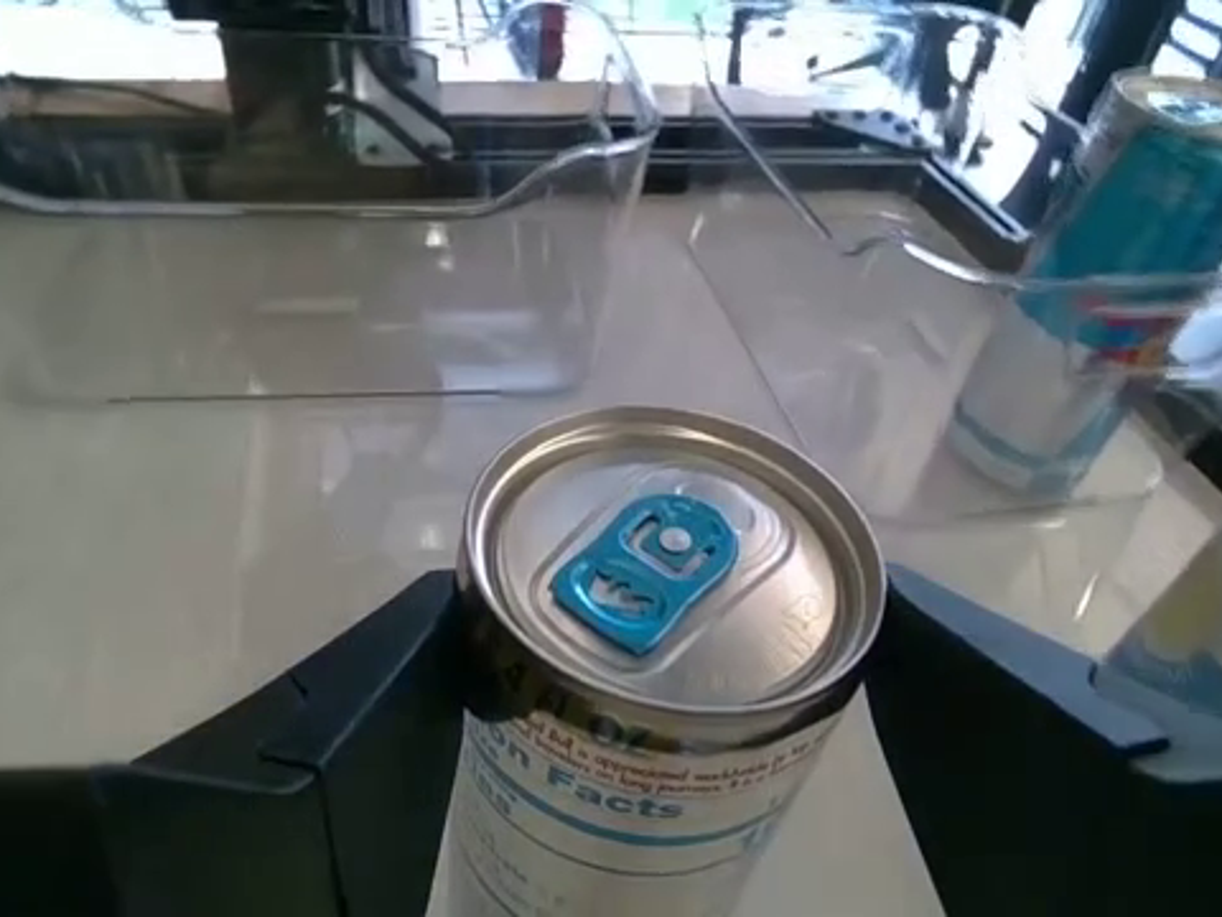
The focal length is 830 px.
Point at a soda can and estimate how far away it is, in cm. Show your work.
Position in the image: (673, 599)
Opposite edges: (468, 659), (858, 673)
Apparent span = √((858 - 468)² + (673 - 659)²) = 390 px
Actual span ≈ 4.1 cm
Depth = focal length × actual span / apparent span = 830 × 4.1 / 390 = 8.7 cm
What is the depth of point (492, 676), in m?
0.089
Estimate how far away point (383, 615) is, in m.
0.090
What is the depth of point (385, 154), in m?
0.431
